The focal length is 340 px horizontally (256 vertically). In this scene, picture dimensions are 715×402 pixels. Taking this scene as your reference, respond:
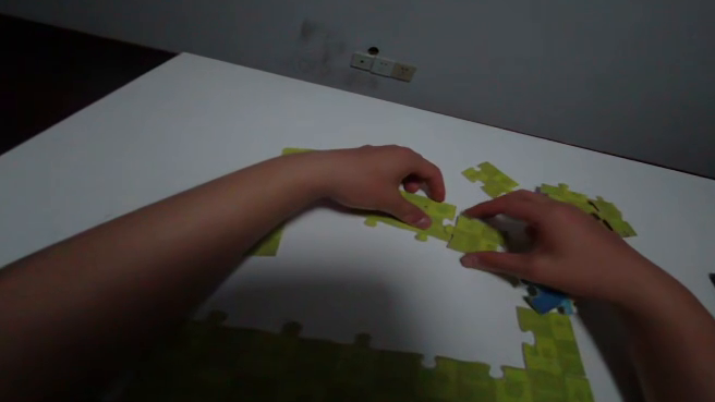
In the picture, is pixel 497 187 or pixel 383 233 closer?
pixel 383 233

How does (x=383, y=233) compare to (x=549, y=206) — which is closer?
(x=549, y=206)

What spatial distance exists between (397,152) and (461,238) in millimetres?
132

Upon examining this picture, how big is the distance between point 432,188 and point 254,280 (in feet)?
0.642

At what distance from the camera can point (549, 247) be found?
268 millimetres

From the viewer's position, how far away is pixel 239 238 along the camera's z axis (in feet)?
0.792

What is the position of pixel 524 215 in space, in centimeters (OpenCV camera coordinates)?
(14.9, 1.7, 29.2)

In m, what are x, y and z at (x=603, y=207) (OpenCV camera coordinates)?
(0.297, 0.012, 0.381)

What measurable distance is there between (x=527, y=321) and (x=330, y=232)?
19.7 centimetres

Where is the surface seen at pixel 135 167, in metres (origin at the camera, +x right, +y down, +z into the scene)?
(-0.201, -0.042, 0.331)

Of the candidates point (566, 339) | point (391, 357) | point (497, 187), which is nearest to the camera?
point (391, 357)

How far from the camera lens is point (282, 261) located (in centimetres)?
29.9

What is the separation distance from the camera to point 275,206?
0.785 feet

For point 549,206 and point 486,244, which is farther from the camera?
point 486,244

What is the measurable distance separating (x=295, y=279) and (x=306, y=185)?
0.348 feet

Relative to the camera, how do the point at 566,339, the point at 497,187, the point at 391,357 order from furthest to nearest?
the point at 497,187, the point at 566,339, the point at 391,357

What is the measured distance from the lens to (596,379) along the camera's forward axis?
0.273 m

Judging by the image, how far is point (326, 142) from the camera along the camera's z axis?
0.385 meters

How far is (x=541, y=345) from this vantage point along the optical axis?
28.2 cm

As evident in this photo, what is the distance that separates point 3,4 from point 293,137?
1520mm

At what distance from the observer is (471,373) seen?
0.861ft

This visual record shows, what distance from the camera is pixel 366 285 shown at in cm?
29.3

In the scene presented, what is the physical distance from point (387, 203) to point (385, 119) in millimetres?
186
